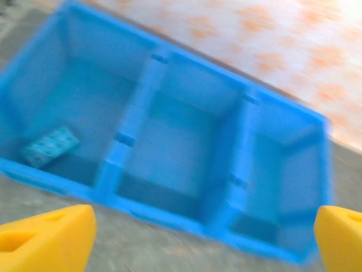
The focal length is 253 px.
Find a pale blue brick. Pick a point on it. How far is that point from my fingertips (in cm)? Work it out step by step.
Where the fingertips would meet: at (204, 217), depth ≈ 9.4 cm
Pale blue brick: at (51, 146), depth ≈ 34.4 cm
Forward = object depth − fingertip depth = 34.4 − 9.4 = 25.0 cm
Right of the fingertips ≈ -20.7 cm
Down from the fingertips ≈ -0.2 cm
Distance = √(forward² + right² + down²) = √(25.0² + (-20.7)² + (-0.2)²) = 32.5 cm
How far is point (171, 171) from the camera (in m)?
0.413
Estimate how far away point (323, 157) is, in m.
0.404
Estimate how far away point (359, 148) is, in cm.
61.4
